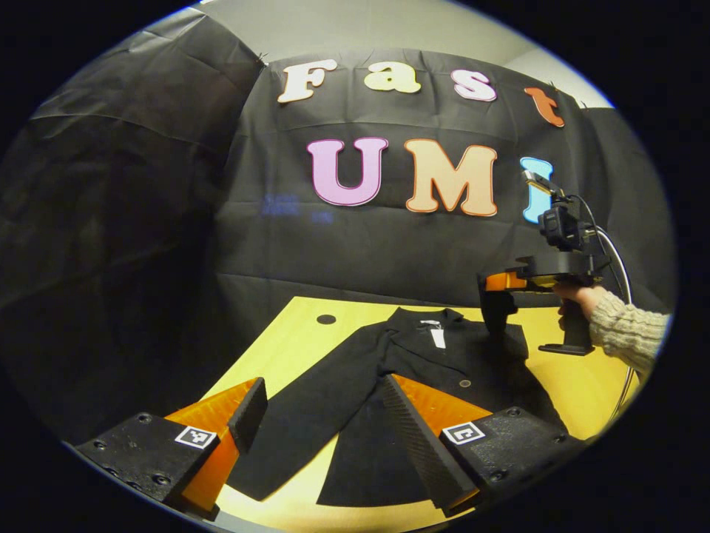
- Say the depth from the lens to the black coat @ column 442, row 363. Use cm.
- 37.5 cm
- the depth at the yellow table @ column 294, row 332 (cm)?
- 48.4 cm
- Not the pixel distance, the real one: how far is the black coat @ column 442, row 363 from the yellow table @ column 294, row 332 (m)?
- 0.317 m
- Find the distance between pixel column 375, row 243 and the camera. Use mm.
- 837 mm
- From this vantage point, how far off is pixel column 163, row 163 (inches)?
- 17.1 in
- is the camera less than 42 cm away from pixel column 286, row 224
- No
